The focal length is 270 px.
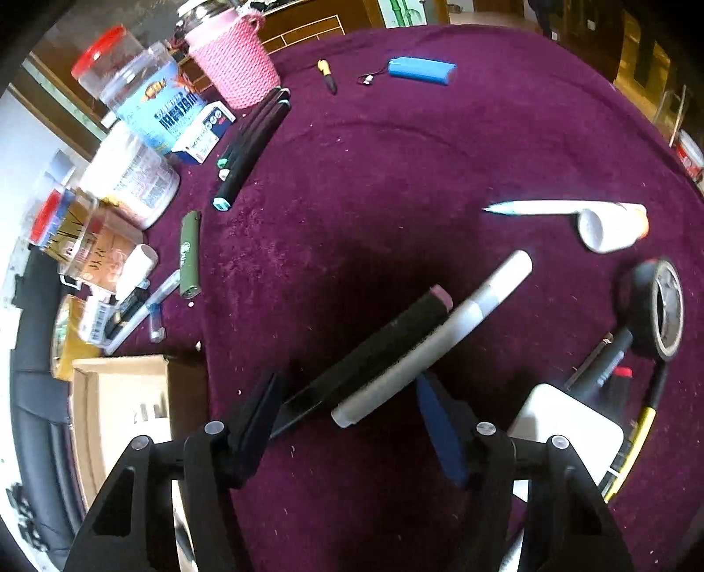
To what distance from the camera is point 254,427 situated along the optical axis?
80 mm

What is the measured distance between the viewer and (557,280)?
113 mm

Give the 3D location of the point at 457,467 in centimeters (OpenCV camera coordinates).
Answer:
(3.2, 4.9, 6.4)

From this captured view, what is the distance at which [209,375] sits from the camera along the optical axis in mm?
152

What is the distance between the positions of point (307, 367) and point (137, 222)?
25.4cm

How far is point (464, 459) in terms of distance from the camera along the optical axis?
2.46 inches

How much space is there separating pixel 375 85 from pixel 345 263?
21.1cm

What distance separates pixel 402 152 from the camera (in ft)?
0.550

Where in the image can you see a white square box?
[567,431]

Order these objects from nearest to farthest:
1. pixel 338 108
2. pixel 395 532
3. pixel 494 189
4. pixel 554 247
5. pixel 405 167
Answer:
pixel 395 532, pixel 554 247, pixel 494 189, pixel 405 167, pixel 338 108

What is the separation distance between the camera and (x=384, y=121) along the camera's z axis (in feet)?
0.606

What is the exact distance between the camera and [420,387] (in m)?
0.107

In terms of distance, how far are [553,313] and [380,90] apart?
0.801ft

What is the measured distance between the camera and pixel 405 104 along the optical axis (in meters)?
0.187

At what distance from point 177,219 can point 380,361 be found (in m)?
0.235

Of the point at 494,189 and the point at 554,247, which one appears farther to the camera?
the point at 494,189

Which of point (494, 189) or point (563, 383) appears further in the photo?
point (494, 189)

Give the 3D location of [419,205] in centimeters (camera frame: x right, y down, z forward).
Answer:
(4.3, -5.8, 15.0)

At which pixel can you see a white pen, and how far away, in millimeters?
[541,206], 122 millimeters

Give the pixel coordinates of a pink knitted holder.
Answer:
[232,57]
